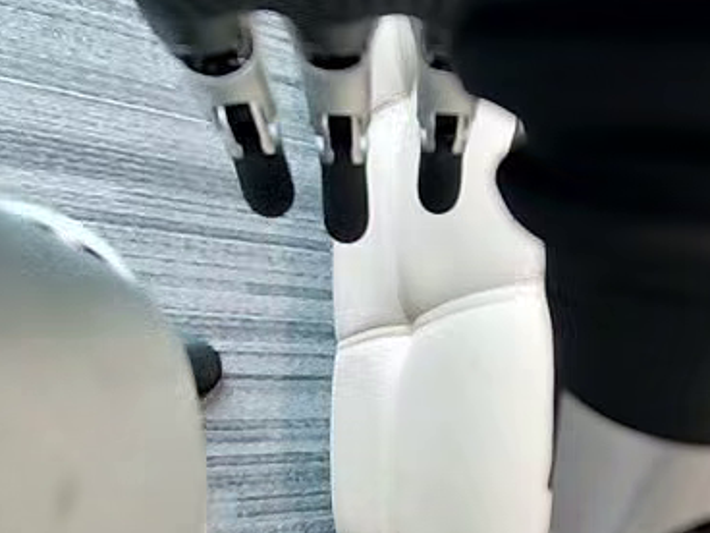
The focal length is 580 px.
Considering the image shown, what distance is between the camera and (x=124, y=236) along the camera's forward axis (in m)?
0.583

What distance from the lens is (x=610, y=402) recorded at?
62 mm

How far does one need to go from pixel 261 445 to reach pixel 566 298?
0.562m

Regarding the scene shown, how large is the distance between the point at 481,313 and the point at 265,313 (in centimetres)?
32.4

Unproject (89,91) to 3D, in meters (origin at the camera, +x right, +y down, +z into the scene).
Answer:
(-0.252, -0.165, 0.610)

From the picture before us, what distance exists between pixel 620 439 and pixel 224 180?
612 millimetres

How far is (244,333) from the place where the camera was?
0.604 meters

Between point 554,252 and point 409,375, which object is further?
point 409,375

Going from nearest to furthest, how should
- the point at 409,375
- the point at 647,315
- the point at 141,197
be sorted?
the point at 647,315 → the point at 409,375 → the point at 141,197

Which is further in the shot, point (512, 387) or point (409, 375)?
point (409, 375)

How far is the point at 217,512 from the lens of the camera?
554 mm

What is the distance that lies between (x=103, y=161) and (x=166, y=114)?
8.2cm

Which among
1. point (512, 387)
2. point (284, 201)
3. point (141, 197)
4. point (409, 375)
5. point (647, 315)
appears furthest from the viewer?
point (141, 197)

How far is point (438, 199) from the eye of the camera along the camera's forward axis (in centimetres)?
18.9

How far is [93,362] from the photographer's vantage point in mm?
176

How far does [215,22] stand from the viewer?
109mm

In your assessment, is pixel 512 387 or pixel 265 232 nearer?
pixel 512 387

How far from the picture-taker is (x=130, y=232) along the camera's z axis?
1.926 feet

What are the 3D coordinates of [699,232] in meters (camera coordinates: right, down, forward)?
(0.031, -0.003, 0.050)

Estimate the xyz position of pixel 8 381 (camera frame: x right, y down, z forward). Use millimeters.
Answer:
(-83, 28, 147)

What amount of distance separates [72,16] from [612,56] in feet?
2.241

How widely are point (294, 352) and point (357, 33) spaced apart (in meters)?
0.517

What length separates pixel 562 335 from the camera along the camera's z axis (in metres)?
0.065
